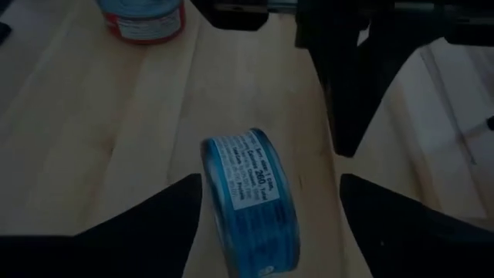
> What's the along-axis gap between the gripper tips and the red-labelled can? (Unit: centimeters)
16.5 cm or so.
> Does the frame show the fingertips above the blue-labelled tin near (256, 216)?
Yes.
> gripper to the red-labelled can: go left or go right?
left
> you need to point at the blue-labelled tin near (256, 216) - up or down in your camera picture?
Down, in the camera frame.
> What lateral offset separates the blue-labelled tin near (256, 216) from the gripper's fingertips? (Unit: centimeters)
For the blue-labelled tin near (256, 216): 0.7 cm to the left.
